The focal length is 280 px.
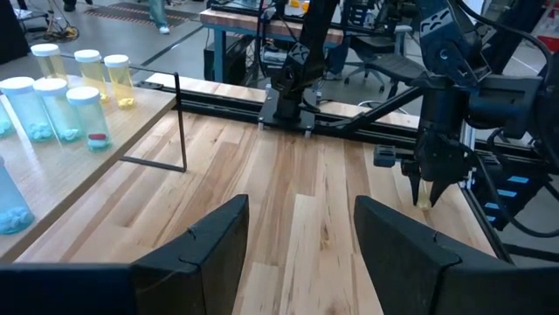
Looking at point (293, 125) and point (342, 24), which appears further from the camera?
point (342, 24)

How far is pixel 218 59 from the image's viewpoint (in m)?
1.687

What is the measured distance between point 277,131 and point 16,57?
129.30 inches

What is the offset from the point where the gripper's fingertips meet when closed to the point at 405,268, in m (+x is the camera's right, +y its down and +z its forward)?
(0.022, 0.009, -0.037)

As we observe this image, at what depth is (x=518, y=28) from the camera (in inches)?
18.20

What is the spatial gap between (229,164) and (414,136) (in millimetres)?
435

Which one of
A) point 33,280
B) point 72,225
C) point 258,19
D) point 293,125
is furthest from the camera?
point 258,19

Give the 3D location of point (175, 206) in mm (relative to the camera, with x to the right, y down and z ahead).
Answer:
(-161, 71, 432)

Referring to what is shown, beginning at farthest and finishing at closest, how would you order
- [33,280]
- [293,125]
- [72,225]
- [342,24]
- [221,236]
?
[342,24] → [293,125] → [72,225] → [221,236] → [33,280]

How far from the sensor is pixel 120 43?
3.199m

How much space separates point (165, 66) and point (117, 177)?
8.781 ft

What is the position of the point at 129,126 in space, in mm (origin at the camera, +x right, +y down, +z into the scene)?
(-180, -40, 335)

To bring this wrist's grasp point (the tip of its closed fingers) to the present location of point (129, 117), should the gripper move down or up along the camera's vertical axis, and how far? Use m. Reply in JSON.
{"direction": "up", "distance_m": 0.071}

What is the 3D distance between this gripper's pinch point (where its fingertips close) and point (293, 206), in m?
0.353

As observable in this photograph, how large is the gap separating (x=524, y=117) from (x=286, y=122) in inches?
15.95

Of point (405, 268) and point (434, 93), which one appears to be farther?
point (434, 93)

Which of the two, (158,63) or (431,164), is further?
(158,63)

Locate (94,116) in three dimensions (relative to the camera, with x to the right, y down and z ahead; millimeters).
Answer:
(-183, -42, 275)

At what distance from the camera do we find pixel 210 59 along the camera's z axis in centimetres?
200.1

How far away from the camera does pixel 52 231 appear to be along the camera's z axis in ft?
1.221

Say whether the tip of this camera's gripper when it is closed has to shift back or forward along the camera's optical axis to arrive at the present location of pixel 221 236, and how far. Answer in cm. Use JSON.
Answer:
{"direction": "back", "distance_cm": 3.9}

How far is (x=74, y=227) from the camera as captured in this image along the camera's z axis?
381mm

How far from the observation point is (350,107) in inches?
29.66

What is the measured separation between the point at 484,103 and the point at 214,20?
1447 millimetres

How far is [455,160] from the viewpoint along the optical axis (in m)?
0.408

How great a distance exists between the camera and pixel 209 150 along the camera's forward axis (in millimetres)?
550

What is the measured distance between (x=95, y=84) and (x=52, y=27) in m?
3.849
